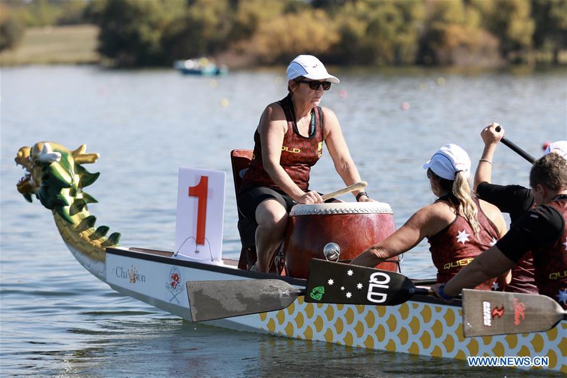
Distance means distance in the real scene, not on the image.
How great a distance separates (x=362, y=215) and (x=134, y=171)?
25030mm

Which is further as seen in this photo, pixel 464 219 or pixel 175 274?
pixel 175 274

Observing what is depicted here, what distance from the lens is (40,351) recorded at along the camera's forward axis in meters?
15.5

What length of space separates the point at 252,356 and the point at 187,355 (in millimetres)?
609

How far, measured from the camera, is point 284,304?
12945 mm

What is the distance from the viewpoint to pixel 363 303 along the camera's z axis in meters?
12.4

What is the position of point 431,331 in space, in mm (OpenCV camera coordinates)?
(983, 950, 12789)

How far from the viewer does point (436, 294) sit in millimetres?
12039

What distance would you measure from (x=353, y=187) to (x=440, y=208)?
1691 millimetres

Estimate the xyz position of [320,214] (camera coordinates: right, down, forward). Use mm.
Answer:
(256, 181, 13437)

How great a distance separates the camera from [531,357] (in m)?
12.0

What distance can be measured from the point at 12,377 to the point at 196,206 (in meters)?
2.31

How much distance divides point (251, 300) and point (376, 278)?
1093mm

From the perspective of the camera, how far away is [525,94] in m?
79.7

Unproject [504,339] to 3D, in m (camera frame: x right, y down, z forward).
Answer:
(1.40, 0.95, 12.20)

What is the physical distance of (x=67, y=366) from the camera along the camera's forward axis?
14.5 meters

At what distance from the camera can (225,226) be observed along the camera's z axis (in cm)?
2566

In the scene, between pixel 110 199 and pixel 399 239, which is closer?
pixel 399 239

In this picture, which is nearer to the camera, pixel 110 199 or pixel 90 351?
pixel 90 351

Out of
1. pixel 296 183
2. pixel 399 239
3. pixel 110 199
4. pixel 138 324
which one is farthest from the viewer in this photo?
pixel 110 199

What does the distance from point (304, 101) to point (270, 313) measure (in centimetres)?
184

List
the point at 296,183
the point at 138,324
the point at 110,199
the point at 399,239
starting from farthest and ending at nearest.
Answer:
the point at 110,199 → the point at 138,324 → the point at 296,183 → the point at 399,239

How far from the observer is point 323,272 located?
1240 cm
